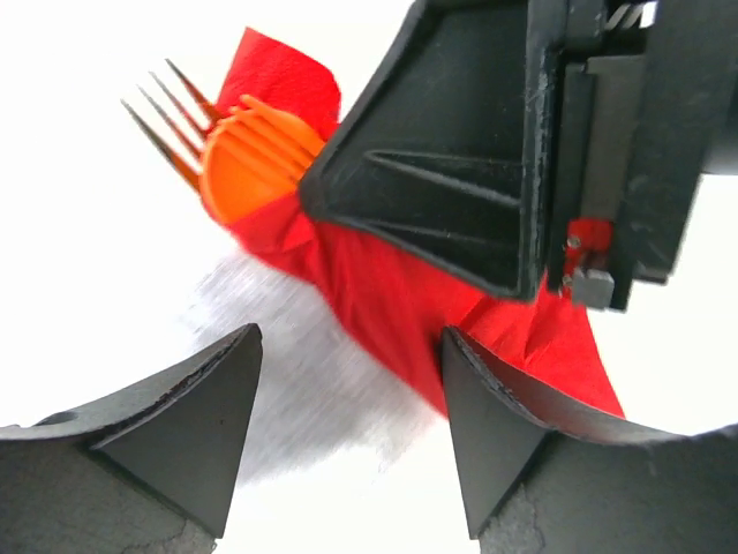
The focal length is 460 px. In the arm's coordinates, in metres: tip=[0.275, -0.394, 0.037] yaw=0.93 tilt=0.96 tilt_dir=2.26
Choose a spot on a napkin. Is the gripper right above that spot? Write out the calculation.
Napkin: pixel (381, 289)
Going straight down, the gripper lands at: (339, 330)
Gap right in the picture ≈ 0.011 m
Gap up in the picture ≈ 0.015 m
Picture right, in the arm's axes = (cos(yaw), sin(yaw)) = (cos(0.93), sin(0.93)) = (0.598, 0.802)
Picture up, in the arm's axes = (-sin(yaw), cos(yaw)) = (-0.802, 0.598)
Move = gap right · picture right + gap up · picture up = 0.011 · (0.598, 0.802) + 0.015 · (-0.802, 0.598) = (-0.005, 0.018) m
Goal = tip + move = (0.275, -0.394) + (-0.005, 0.018) = (0.270, -0.376) m
Distance to move = √((-0.005)² + 0.018²) = 0.019 m
Lined up (within 0.02 m)? 0.019 < 0.02, so yes
